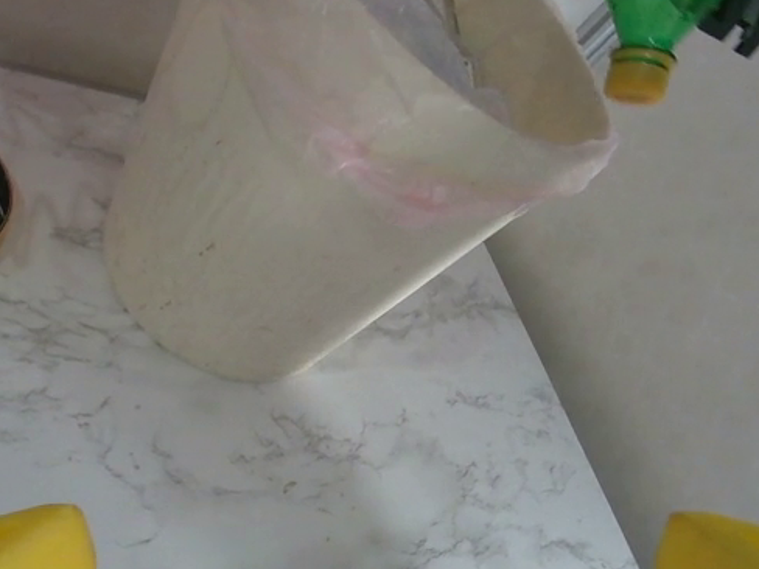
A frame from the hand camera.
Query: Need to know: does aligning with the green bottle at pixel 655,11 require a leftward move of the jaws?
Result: nope
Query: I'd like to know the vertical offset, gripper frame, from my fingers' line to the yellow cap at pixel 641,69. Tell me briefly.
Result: Target offset 1.8in up.
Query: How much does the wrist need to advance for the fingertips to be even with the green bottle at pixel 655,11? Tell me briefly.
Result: About 10.6in along the axis.
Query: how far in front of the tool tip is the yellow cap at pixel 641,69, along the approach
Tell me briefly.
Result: Roughly 10.5in ahead of the tips.
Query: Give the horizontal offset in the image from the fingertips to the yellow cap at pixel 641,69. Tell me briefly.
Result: 5.2in to the right, roughly.
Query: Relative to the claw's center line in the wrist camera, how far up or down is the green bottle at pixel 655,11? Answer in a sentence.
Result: That's 2.8in up, gripper frame.
